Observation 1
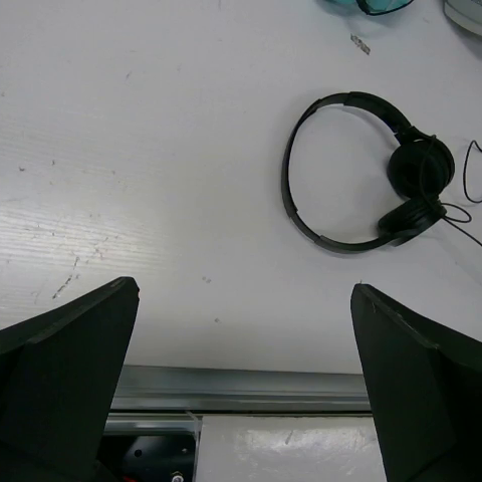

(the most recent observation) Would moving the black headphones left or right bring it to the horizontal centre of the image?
Left
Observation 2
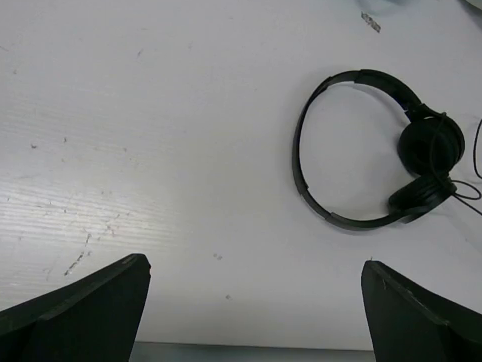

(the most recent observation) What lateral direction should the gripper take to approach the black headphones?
Right
